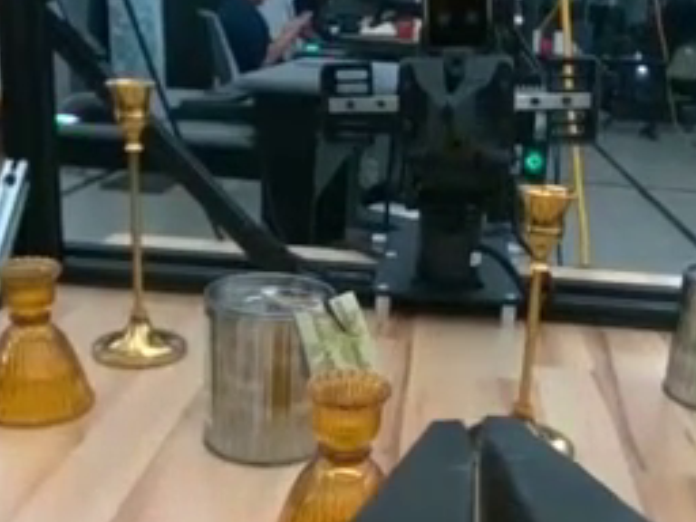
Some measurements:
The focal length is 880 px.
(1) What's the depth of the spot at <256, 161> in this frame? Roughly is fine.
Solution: approximately 127 cm
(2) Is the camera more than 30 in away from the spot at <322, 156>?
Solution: yes
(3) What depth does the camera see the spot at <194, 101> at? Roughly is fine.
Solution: approximately 137 cm
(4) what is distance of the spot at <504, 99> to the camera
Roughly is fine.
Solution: approximately 56 cm
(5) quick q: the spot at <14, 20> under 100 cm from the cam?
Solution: yes
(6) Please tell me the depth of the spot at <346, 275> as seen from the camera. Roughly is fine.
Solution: approximately 79 cm
